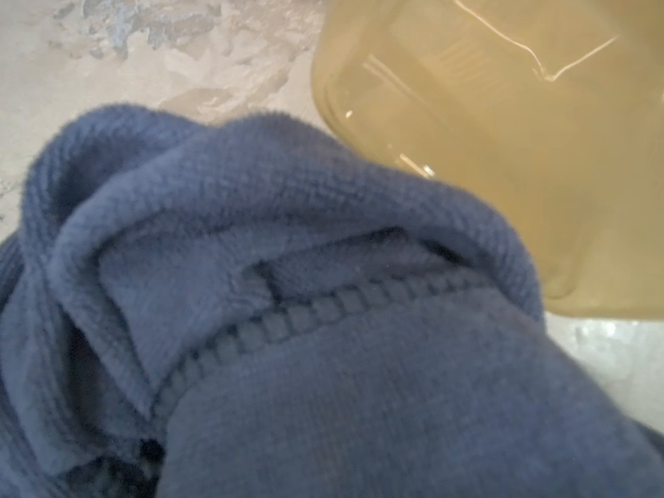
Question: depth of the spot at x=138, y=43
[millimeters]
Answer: That's 143 millimeters.

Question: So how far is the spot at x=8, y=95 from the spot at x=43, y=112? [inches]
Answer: Around 0.8 inches, point to point.

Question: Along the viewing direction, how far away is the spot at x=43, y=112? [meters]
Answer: Looks like 0.131 meters.

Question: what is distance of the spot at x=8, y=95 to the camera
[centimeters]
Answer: About 13.1 centimeters.

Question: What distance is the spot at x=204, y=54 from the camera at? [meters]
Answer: I'd estimate 0.145 meters.

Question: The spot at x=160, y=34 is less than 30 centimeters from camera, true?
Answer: Yes.

